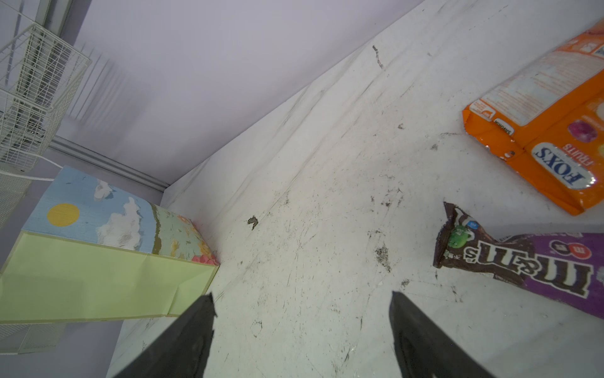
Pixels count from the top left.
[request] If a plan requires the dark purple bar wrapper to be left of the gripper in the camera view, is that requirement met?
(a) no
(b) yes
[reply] a
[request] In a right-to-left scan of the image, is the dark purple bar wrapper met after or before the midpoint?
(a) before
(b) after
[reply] a
